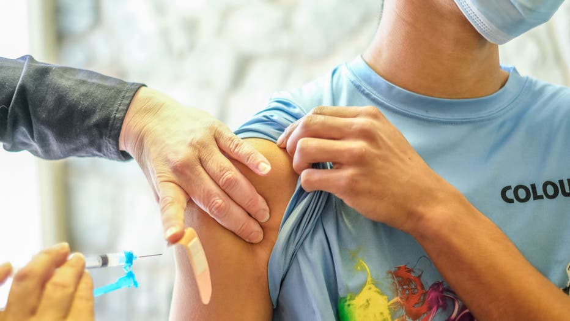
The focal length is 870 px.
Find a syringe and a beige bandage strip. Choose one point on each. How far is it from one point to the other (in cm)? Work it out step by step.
Syringe: at (112, 260), depth ≈ 83.5 cm
Beige bandage strip: at (197, 263), depth ≈ 68.6 cm
Gap across the image ≈ 9.8 cm
Depth gap = 83.5 - 68.6 = 14.9 cm
Straight-line distance = sqrt(gap across the image^2 + depth gap^2) = sqrt(9.8^2 + 14.9^2) = 17.8 cm
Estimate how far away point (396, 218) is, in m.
0.800
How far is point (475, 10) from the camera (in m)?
0.853
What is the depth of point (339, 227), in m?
0.834
